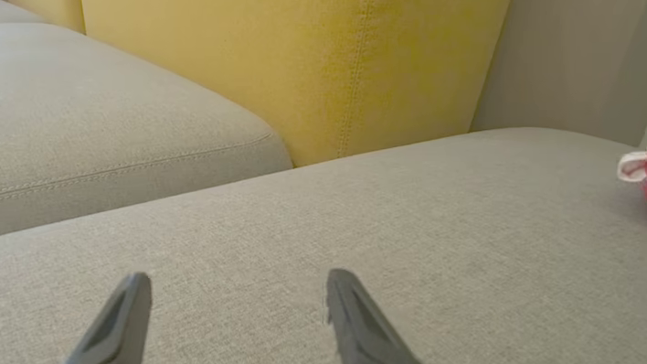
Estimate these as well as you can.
* **distance camera to the spot at (278, 4):** 64.7 cm
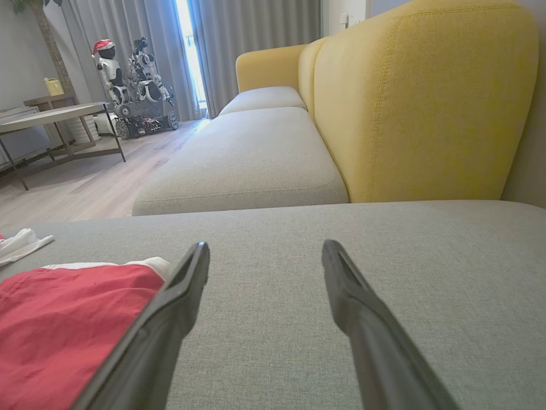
* **distance camera to the spot at (107, 190):** 176.8 cm
